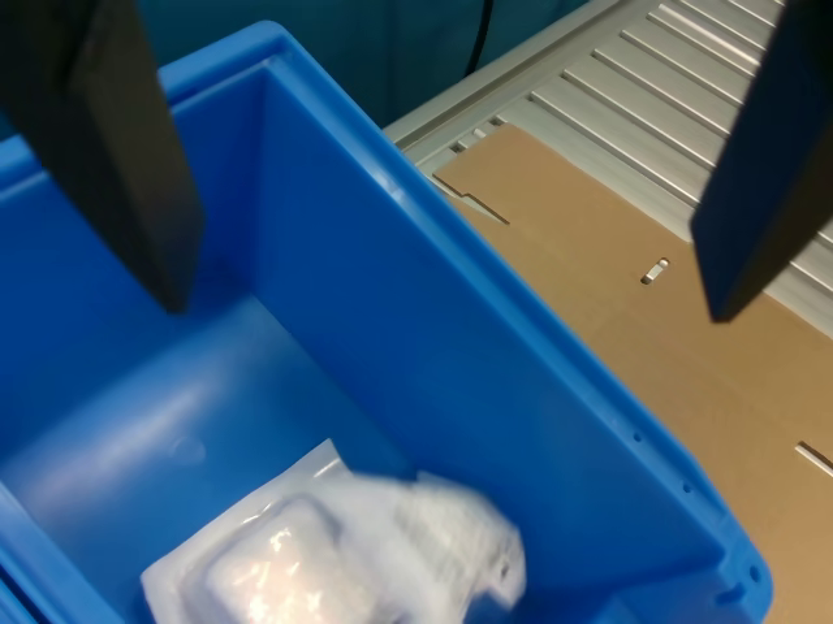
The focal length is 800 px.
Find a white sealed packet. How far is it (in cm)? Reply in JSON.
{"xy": [428, 547], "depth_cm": 27.2}
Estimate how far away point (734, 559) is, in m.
0.232
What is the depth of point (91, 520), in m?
0.280
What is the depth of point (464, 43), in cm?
69.5
